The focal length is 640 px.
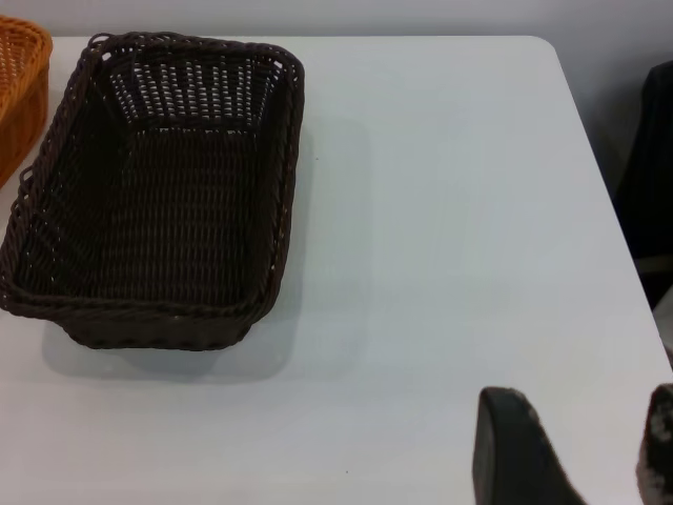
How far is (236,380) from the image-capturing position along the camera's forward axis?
0.506 m

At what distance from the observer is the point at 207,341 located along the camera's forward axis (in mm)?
484

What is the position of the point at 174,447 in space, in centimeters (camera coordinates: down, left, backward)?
(14.0, 11.6, -47.5)

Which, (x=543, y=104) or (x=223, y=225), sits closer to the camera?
(x=223, y=225)

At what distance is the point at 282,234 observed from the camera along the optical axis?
473mm

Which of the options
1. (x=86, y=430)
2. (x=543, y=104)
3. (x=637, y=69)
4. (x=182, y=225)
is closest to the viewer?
(x=86, y=430)

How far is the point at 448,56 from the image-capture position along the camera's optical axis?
2.433 ft

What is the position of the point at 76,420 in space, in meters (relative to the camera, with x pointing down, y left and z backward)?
(0.122, 0.192, -0.486)

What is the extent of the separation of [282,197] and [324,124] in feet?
0.665

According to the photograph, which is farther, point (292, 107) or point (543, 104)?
point (543, 104)

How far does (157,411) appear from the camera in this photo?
49.1cm

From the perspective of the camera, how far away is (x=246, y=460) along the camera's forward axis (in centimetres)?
47.1

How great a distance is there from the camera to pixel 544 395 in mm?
504

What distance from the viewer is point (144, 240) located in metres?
0.577

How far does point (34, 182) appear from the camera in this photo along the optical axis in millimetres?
495

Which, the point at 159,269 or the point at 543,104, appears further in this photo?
the point at 543,104

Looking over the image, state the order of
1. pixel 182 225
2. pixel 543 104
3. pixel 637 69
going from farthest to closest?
pixel 637 69
pixel 543 104
pixel 182 225

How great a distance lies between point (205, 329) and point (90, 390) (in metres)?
0.121

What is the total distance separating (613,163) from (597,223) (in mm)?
463

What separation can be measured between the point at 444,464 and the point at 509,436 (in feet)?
1.281

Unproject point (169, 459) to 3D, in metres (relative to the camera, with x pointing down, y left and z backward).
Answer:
(0.147, 0.118, -0.470)

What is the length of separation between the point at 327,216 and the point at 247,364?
0.545ft

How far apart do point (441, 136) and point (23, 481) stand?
0.485 meters
